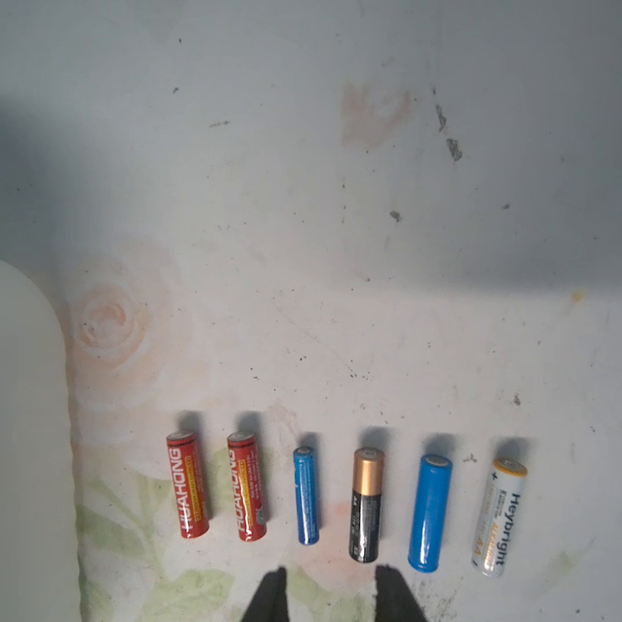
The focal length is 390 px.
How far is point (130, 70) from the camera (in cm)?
17.0
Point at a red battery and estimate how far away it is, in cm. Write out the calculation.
Location: (240, 442)
Edge pixels: (241, 431), (253, 540)
Apparent size = sqrt((253 - 241)**2 + (540 - 431)**2) = 110 px
Real size ~ 5.0 cm
Distance = focal length * real size / apparent size = 390 * 5.0 / 110 = 17.7 cm
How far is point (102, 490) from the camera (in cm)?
20.7
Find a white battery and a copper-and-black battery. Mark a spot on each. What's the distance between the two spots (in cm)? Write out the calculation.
White battery: pixel (508, 474), depth ~ 16.6 cm
Copper-and-black battery: pixel (368, 457), depth ~ 17.4 cm
Offset across the image ~ 5.8 cm
Depth offset = 17.4 - 16.6 = 0.8 cm
Straight-line distance = sqrt(offset across the image**2 + depth offset**2) = sqrt(5.8**2 + 0.8**2) = 5.9 cm
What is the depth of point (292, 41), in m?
0.160
